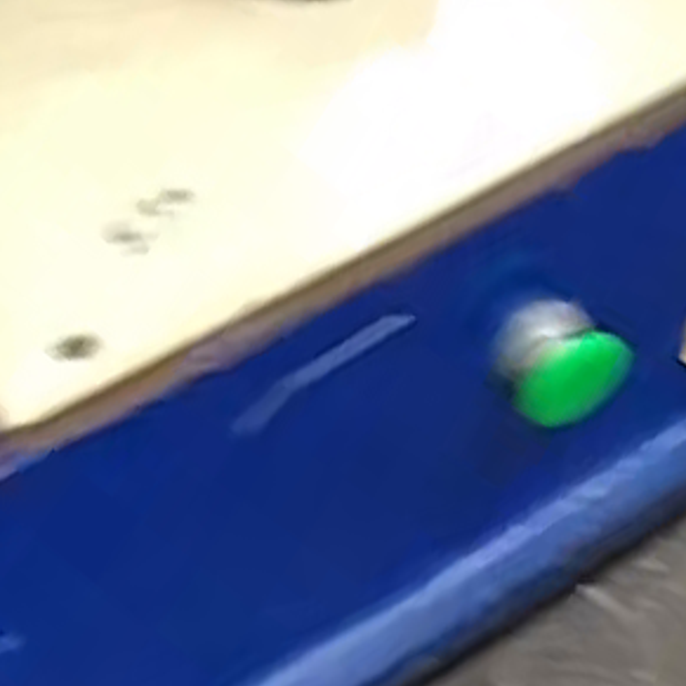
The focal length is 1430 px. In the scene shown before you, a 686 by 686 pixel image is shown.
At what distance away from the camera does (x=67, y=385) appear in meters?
0.42

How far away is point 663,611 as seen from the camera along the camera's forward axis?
683mm

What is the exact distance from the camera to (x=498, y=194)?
42.7 cm

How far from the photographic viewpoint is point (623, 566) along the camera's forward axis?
0.70 metres

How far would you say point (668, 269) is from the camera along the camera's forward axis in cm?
53.0

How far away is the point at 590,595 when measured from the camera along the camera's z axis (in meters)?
0.70

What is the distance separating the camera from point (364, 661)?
0.56 m

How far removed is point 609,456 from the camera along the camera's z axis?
58.5 centimetres
